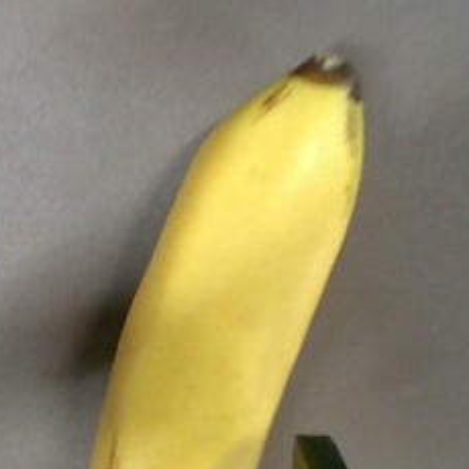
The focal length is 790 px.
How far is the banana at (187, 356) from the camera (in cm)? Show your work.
Physical size ≈ 3.7 cm
Edge pixels: (118, 343), (288, 376)
Apparent size = sqrt((288 - 118)^2 + (376 - 343)^2) = 173 px
Distance = focal length * physical size / apparent size = 790 * 3.7 / 173 = 16.9 cm
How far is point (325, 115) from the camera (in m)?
0.162
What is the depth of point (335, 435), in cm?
20.1
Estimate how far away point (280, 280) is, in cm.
16.2
